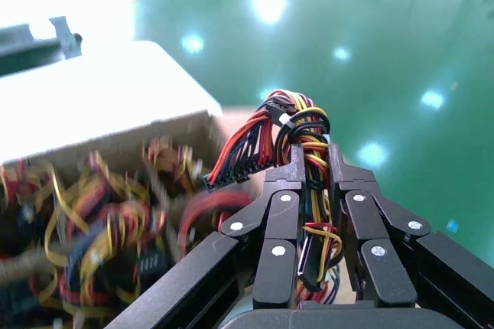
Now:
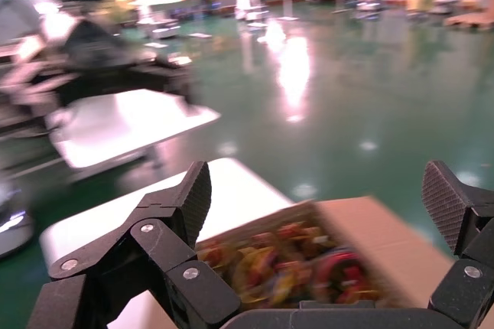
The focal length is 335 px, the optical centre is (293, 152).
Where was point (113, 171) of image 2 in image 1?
[34, 52]
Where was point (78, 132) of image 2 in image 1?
out of view
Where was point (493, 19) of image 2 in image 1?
out of view
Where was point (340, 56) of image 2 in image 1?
out of view
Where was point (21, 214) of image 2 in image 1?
out of view
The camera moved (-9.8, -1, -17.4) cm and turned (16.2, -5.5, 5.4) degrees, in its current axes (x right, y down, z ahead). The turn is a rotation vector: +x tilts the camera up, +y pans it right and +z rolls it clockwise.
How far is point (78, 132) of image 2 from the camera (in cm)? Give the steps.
In image 1: out of view, so can't triangulate
Estimated depth ≈ 137.3 cm
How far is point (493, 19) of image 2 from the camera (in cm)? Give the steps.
In image 1: out of view, so can't triangulate
Estimated depth ≈ 525.5 cm
